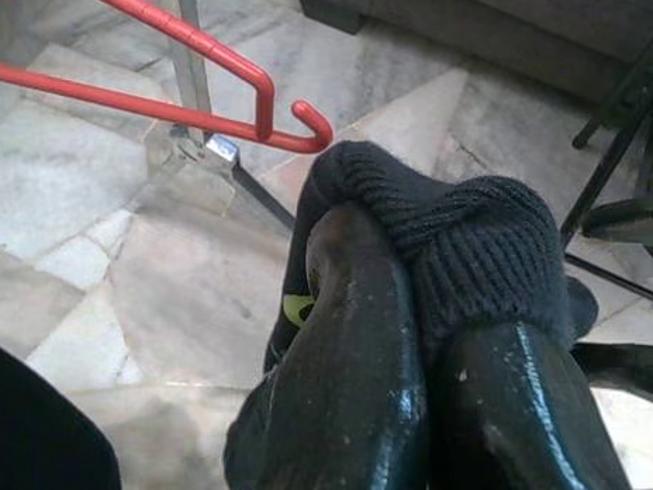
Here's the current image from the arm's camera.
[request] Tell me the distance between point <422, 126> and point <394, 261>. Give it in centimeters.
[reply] 98 centimeters
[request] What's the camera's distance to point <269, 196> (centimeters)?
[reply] 70 centimeters
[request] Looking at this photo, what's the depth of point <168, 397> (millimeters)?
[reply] 833 millimeters
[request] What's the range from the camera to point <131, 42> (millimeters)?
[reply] 1089 millimeters
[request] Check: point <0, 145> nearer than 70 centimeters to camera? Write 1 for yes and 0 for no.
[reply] 0
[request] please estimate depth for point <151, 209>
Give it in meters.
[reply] 0.95 meters
